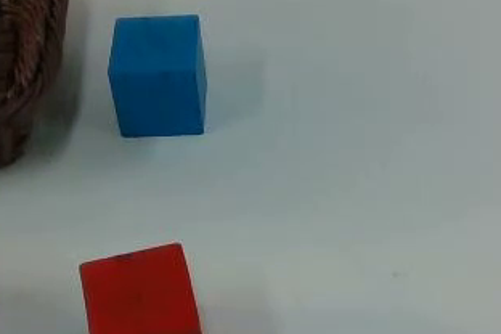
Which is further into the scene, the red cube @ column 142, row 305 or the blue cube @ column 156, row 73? the blue cube
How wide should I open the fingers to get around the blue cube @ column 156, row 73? 2.1 inches
